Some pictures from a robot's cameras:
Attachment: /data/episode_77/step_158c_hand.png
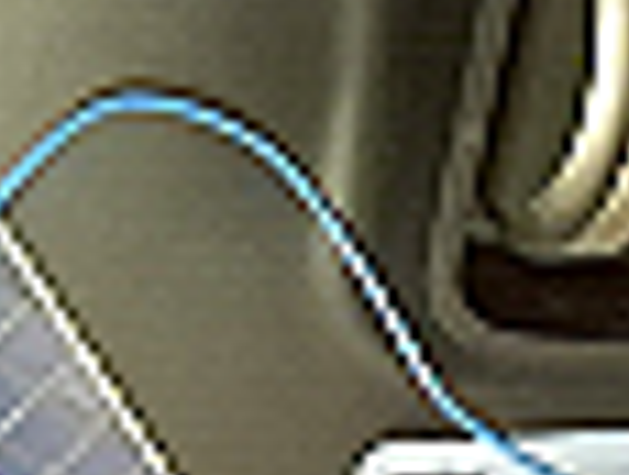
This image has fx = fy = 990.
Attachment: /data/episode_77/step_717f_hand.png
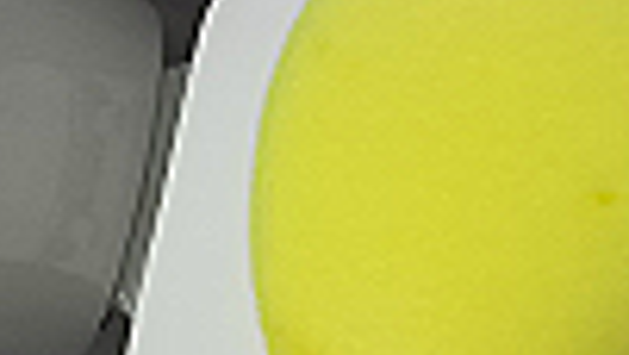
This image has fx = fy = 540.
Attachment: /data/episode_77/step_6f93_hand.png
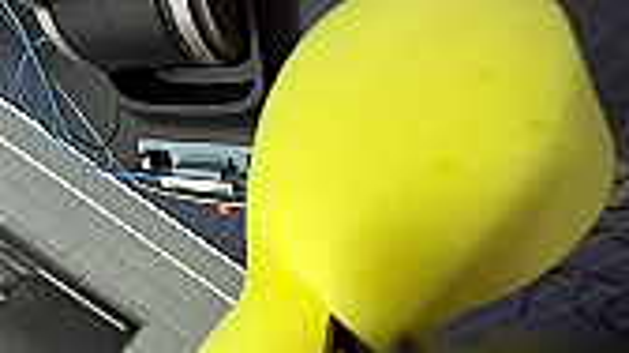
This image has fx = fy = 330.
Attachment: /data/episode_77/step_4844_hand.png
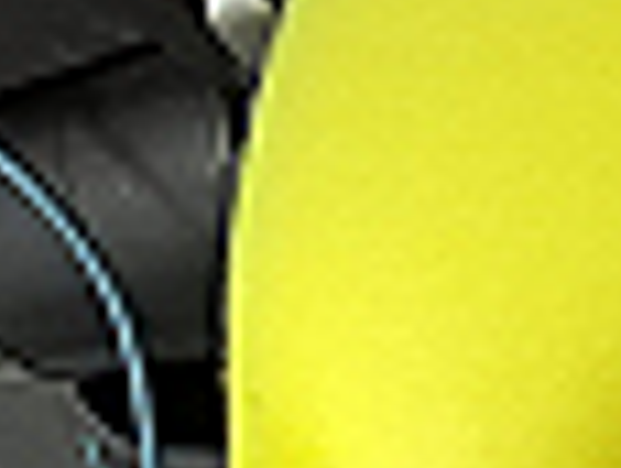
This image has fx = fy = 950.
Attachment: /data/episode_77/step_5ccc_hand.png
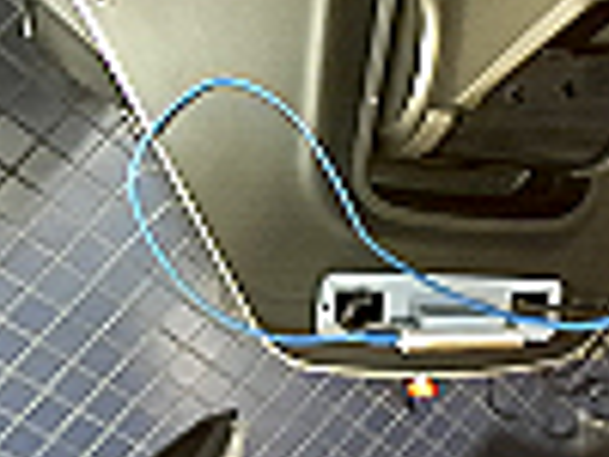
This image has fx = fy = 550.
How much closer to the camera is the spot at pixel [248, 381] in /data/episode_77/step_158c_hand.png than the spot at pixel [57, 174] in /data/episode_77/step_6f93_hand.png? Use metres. 0.538 m
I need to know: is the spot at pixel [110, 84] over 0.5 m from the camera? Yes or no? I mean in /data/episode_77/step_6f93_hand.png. no
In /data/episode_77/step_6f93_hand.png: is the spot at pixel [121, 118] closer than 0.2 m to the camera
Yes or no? no
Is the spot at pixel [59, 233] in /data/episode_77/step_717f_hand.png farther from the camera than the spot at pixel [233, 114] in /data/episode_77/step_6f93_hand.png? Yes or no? yes
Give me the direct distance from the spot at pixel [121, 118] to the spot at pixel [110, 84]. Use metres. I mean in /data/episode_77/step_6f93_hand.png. roughly 0.060 m
